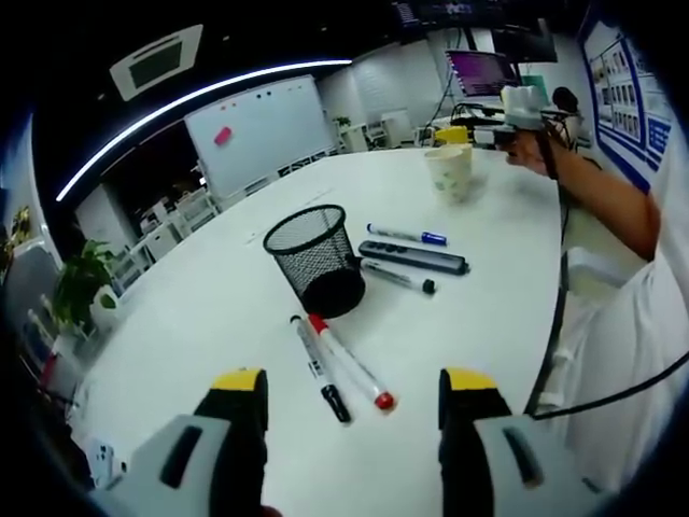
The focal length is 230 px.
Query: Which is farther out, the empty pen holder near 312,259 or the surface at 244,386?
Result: empty pen holder near 312,259
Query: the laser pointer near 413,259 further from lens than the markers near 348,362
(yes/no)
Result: Yes.
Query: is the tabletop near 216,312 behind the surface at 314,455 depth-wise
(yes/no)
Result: Yes.
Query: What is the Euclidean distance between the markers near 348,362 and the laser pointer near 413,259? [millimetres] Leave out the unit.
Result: 146
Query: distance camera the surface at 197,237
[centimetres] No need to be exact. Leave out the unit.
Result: 77
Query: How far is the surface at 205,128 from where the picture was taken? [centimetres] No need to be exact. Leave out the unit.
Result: 90
